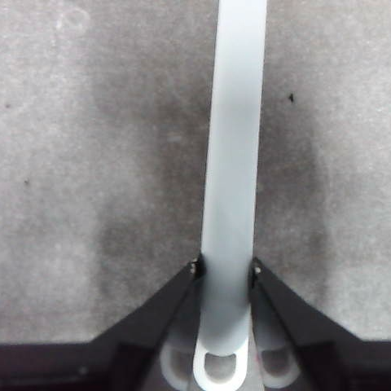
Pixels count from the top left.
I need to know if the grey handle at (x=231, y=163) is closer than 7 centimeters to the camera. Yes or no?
No

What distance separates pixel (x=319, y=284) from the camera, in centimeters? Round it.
Around 15 centimeters.

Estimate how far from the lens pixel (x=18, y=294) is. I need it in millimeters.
It's roughly 143 millimeters from the lens.

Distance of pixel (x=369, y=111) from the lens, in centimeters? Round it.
That's 17 centimeters.

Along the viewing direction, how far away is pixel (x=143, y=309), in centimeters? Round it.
It's about 9 centimeters away.

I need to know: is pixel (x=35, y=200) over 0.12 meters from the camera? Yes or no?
Yes

